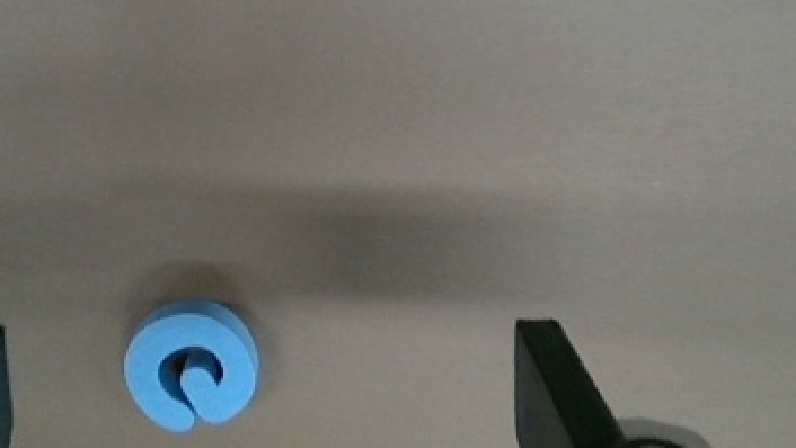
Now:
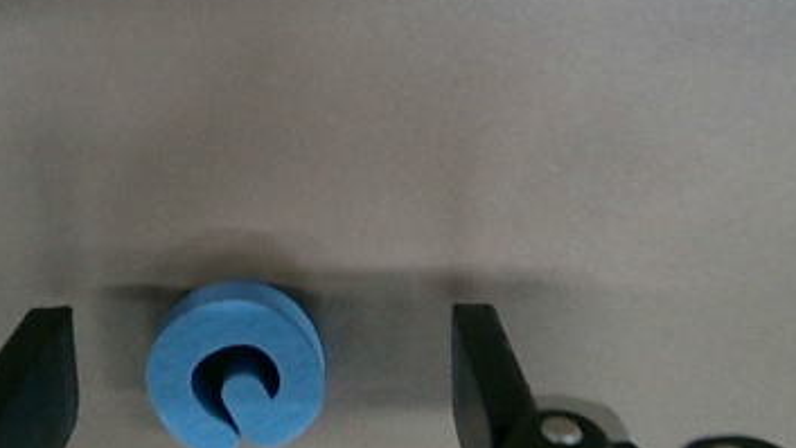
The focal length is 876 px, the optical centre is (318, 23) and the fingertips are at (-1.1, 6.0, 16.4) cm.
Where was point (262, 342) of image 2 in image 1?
[208, 344]
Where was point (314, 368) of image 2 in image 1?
[248, 362]
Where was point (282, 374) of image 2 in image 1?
[225, 367]
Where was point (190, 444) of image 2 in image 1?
[159, 421]
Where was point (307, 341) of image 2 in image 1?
[243, 342]
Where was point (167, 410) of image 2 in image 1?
[141, 396]
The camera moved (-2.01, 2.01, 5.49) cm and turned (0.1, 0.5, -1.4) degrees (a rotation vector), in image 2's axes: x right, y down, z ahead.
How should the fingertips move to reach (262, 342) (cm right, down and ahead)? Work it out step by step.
Match in image 1: (208, 344)
Lens distortion: small
Without the rotation = (208, 344) rotated by (-0.1, -0.5, 1.4) degrees = (192, 343)
Disparity in x = 192 - 262 = -70 px
Pixels from centre = 192 - 318 = -126 px
Depth = (focal length * move right - pixels from centre * move ahead) / disparity = (876 * (-2.01) - (-126) * 5.49) / (-70) = (-1760.76 - (-691.74)) / (-70) = -1069.02 / (-70) = 15.3 cm
Right of the camera = (x - centre x) * depth / focal length = (262 - 318) * 15.3 / 876 = -1.0 cm
Down from the camera = (y - centre y) * depth / focal length = (342 - 23) * 15.3 / 876 = 5.6 cm
Offset = (right, down, depth) - fingertips = (-1.0, 5.6, 15.3) - (-1.1, 6.0, 16.4) = (0.1, -0.4, -1.1) cm
Is that point where the fingertips would close? yes
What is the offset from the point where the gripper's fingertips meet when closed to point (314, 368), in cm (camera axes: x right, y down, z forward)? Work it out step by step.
Match in image 1: (248, 362)
Lens distortion: small
Without the rotation = (248, 362) rotated by (-0.1, -0.5, 1.4) degrees = (232, 362)
Disparity in x = 232 - 314 = -82 px
Pixels from centre = 232 - 318 = -86 px
Depth = (focal length * move right - pixels from centre * move ahead) / disparity = (876 * (-2.01) - (-86) * 5.49) / (-82) = (-1760.76 - (-472.14)) / (-82) = -1288.62 / (-82) = 15.7 cm
Right of the camera = (x - centre x) * depth / focal length = (314 - 318) * 15.7 / 876 = -0.1 cm
Down from the camera = (y - centre y) * depth / focal length = (368 - 23) * 15.7 / 876 = 6.2 cm
Offset = (right, down, depth) - fingertips = (-0.1, 6.2, 15.7) - (-1.1, 6.0, 16.4) = (1.0, 0.2, -0.7) cm
Is that point where the fingertips would close? yes
